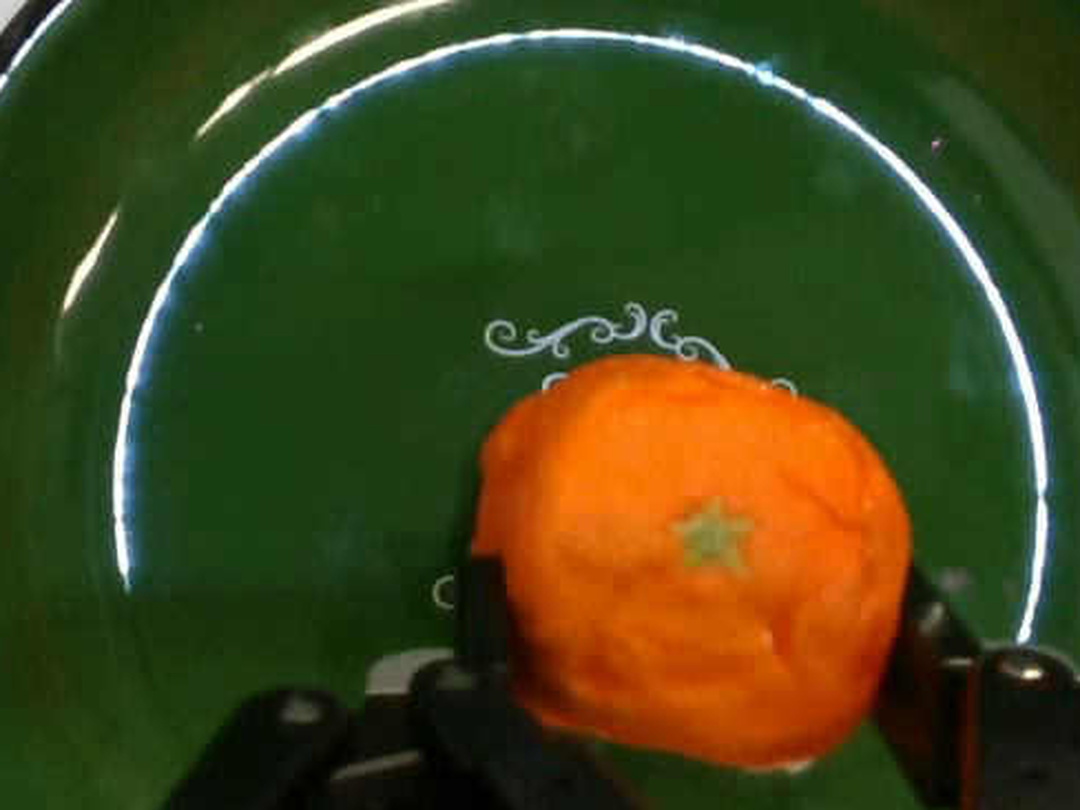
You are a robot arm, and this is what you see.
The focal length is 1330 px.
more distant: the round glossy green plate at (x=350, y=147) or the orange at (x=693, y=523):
the round glossy green plate
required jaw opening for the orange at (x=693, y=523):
57mm
